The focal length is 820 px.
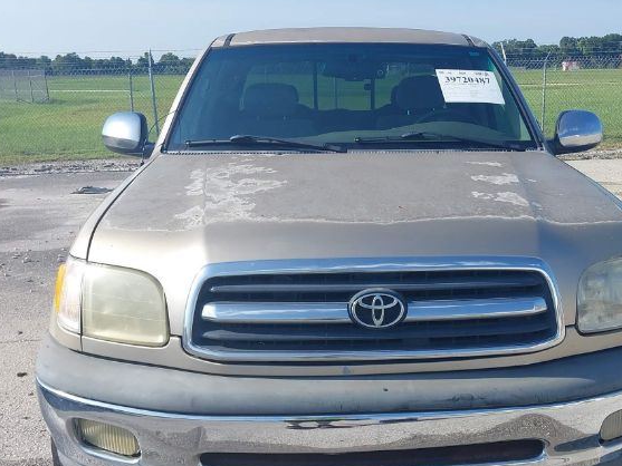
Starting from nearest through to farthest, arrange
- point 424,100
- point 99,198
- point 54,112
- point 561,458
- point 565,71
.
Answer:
1. point 561,458
2. point 424,100
3. point 99,198
4. point 565,71
5. point 54,112

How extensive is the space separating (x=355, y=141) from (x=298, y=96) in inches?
17.3

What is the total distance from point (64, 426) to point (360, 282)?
1021mm

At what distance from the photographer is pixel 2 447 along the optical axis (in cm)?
381

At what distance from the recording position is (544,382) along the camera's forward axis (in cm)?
242

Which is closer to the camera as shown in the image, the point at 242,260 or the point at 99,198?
the point at 242,260

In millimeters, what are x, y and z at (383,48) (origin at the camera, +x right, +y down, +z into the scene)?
(392, -995, 4437)

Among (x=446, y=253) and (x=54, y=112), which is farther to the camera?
(x=54, y=112)

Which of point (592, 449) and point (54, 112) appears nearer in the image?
point (592, 449)

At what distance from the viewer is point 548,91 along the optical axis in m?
31.6

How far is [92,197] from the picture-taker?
10856 millimetres

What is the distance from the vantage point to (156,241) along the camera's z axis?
269cm

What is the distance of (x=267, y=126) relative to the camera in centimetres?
401

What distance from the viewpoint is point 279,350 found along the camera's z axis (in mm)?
2487

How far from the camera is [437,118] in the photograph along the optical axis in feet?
13.4

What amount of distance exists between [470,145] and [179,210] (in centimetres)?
157

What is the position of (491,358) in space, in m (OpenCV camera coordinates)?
(0.56, 0.39, 2.49)

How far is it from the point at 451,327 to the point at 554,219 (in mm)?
590

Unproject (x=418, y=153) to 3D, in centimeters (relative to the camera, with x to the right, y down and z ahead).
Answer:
(49, -37, 375)

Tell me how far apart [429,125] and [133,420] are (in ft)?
7.23

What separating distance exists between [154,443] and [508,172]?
181 centimetres

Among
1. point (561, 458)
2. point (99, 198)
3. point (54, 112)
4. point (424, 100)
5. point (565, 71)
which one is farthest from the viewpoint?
point (54, 112)

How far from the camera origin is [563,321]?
250cm
